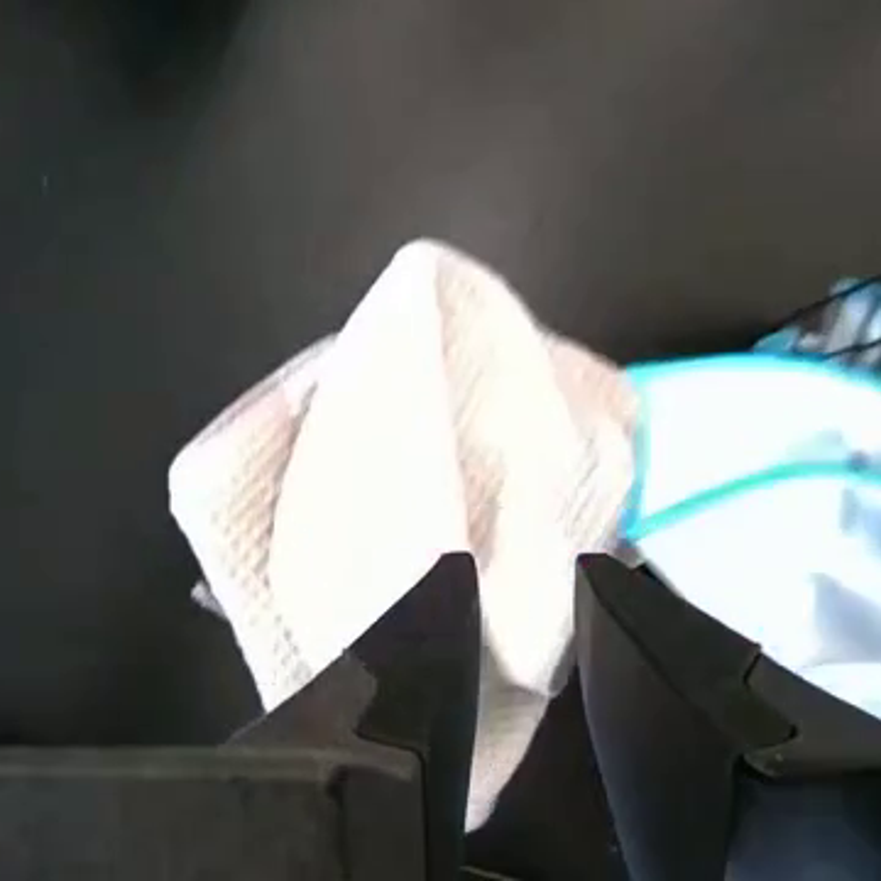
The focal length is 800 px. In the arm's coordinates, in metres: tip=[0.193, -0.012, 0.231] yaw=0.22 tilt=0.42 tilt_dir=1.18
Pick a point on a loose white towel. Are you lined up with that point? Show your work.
Loose white towel: at (405, 466)
Spot straight below the gripper: (355, 495)
Error right in the picture ≈ 0.018 m
Error up in the picture ≈ 0.011 m
Picture right, in the arm's axes = (cos(yaw), sin(yaw)) = (cos(0.22), sin(0.22)) = (0.976, 0.218)
Picture up, in the arm's axes = (-sin(yaw), cos(yaw)) = (-0.218, 0.976)
Move = error right × picture right + error up × picture up = 0.018 × (0.976, 0.218) + 0.011 × (-0.218, 0.976) = (0.015, 0.015) m
New position = tip + move = (0.193, -0.012) + (0.015, 0.015) = (0.208, 0.003) m
Distance to move = √(0.015² + 0.015²) = 0.021 m
Lined up (within 0.02 m)? 0.021 ≥ 0.02, so no
